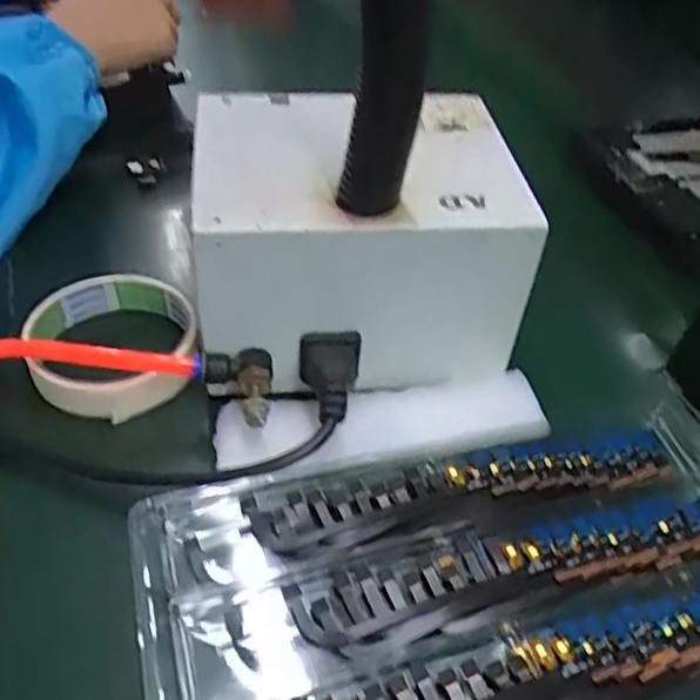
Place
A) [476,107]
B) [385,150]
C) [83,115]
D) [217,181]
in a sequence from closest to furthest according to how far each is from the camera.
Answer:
[385,150] → [217,181] → [476,107] → [83,115]

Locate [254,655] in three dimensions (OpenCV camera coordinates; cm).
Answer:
(-3.6, 11.4, 26.7)

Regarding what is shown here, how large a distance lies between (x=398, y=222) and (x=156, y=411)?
153mm

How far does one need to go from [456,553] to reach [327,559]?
0.05 m

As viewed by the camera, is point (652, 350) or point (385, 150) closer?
point (385, 150)

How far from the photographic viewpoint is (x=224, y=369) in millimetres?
334

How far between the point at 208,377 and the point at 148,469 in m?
0.05

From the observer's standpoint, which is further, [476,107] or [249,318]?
[476,107]

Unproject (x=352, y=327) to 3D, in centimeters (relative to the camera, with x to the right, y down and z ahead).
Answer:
(0.1, -1.1, 33.3)

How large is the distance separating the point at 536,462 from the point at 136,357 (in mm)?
190

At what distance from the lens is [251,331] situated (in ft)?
1.07

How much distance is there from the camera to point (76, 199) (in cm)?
46.2

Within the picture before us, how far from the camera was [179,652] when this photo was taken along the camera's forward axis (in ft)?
0.88

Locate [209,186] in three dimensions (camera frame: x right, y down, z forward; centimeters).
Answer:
(-6.0, -7.1, 30.9)

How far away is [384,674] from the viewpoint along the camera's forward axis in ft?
0.85

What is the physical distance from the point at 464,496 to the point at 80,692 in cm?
22.9

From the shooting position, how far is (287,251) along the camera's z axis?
294 mm

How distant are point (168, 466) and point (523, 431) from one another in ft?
0.55

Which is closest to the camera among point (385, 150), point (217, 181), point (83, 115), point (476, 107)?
point (385, 150)

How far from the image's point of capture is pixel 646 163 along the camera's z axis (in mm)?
494

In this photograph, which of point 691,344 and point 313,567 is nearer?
point 313,567

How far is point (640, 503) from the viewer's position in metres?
0.32

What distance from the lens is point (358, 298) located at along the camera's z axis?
320 millimetres
